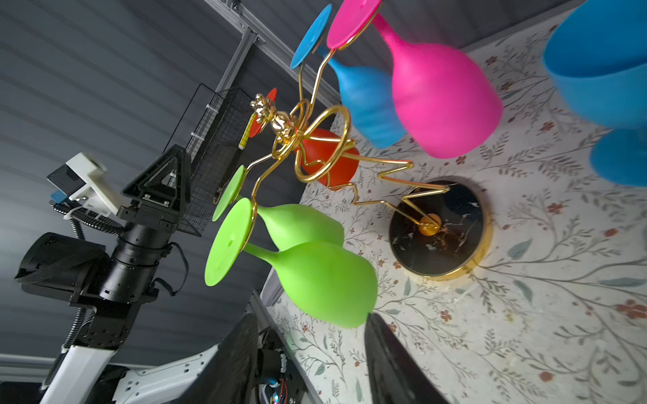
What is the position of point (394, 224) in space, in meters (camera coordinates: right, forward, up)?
(0.154, 0.420, -0.047)

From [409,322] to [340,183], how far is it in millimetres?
231

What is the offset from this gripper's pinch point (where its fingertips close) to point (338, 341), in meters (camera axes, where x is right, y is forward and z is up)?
(0.053, 0.345, -0.213)

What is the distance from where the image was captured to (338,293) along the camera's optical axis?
22.3cm

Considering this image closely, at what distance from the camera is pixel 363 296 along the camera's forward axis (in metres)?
0.237

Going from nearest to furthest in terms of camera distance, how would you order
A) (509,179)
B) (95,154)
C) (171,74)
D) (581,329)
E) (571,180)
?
(581,329)
(571,180)
(509,179)
(95,154)
(171,74)

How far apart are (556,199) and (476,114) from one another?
0.172 m

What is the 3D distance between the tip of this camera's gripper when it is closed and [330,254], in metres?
0.141

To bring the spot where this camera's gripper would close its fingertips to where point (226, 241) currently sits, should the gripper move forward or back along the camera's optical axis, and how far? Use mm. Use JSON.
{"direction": "forward", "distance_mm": 115}

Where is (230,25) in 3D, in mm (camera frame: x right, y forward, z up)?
(-251, 705, 500)

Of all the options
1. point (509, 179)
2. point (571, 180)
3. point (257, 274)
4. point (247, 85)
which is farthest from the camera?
point (257, 274)

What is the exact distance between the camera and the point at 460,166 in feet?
1.261

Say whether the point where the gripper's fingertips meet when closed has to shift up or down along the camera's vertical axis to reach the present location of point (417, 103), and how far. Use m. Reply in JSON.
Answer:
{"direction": "up", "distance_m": 0.131}

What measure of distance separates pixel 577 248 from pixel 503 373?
0.150m

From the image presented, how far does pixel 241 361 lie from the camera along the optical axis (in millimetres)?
68

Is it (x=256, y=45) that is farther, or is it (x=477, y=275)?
(x=256, y=45)

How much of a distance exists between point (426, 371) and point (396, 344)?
1.048 ft

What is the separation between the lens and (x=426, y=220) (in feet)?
1.218

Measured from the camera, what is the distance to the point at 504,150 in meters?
0.341

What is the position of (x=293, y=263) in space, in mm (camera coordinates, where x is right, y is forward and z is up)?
(-18, 221, -61)

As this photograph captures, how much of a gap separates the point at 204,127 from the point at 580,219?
77.8 cm

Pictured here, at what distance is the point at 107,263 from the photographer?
0.981 feet

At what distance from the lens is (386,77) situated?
0.955 feet

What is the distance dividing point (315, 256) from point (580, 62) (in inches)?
11.22

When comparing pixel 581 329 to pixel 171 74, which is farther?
pixel 171 74

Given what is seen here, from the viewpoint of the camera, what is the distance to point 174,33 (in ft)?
2.087

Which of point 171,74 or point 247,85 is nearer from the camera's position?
point 171,74
